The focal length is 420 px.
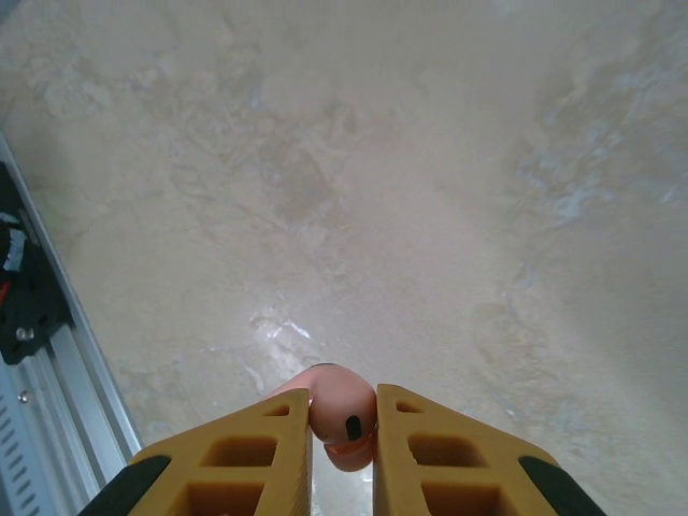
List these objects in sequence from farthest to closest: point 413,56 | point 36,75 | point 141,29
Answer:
point 36,75, point 141,29, point 413,56

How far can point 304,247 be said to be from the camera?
273 mm

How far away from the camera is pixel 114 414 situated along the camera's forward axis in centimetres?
30.6

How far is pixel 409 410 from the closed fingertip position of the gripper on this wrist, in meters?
0.018

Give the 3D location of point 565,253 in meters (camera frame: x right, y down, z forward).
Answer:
(0.116, -0.001, 0.217)

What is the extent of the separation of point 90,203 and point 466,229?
1.009 feet

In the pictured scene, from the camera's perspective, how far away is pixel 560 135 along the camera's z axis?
0.228 m

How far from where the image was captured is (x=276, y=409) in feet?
0.268

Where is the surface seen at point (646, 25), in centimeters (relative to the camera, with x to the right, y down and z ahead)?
(16.2, -12.2, 22.3)

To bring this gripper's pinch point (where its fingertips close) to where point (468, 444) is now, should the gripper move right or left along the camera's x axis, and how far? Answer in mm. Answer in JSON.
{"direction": "right", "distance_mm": 20}

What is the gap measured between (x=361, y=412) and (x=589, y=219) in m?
0.188

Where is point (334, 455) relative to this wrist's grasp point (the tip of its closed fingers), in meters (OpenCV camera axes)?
(-0.002, 0.009, -0.004)

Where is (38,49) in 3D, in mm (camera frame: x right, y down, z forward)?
(-308, -209, 427)

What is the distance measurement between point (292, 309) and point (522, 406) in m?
0.141

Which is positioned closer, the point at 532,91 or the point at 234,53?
the point at 532,91

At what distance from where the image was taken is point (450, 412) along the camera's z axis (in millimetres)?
79

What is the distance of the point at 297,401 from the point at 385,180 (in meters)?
0.196

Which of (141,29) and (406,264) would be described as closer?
(406,264)

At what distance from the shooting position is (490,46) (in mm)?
252

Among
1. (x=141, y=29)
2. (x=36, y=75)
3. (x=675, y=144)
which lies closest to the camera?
(x=675, y=144)

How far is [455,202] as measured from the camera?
0.797 ft

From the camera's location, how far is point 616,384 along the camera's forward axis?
7.83 inches

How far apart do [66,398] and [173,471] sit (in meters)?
0.338

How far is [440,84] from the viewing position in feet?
0.851

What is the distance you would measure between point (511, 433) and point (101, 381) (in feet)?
0.938

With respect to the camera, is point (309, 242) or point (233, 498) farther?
point (309, 242)

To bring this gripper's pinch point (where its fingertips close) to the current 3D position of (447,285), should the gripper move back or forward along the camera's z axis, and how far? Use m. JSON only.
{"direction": "forward", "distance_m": 0.142}
